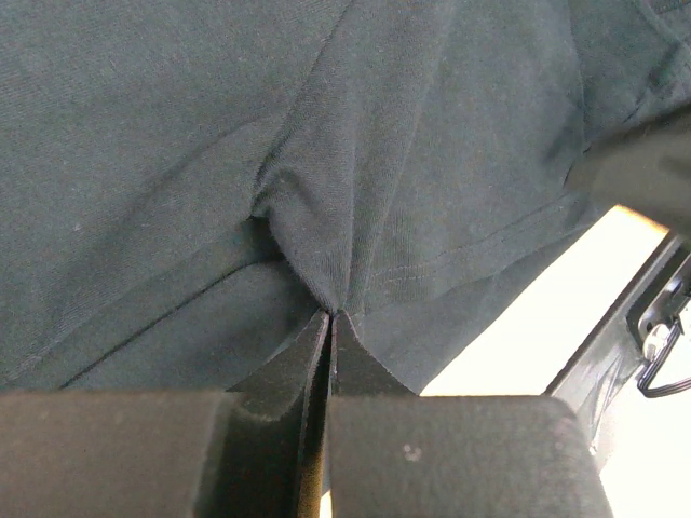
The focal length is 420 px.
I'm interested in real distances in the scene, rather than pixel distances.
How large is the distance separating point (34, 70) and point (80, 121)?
1.4 cm

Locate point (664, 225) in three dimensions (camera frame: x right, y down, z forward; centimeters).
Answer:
(12.3, -1.5, 16.3)

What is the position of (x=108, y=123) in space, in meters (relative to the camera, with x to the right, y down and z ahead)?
(-0.063, -0.037, 0.111)

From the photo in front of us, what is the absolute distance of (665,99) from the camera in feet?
0.720

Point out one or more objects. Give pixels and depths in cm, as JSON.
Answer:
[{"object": "black shirt", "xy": [325, 216], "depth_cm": 13.8}]

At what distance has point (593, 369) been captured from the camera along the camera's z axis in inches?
11.59

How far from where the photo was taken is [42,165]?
10.7cm

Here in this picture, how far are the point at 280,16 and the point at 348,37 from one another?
0.023 metres

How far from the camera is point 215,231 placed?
129 millimetres

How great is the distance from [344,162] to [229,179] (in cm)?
3.7

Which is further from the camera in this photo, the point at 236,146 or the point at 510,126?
the point at 510,126

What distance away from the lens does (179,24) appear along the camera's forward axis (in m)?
0.109

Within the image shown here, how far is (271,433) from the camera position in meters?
0.046

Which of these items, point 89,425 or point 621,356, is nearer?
point 89,425

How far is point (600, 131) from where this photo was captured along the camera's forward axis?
213mm

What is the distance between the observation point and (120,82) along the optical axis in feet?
0.354

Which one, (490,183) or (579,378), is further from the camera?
(579,378)

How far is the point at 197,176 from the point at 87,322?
2.16 inches
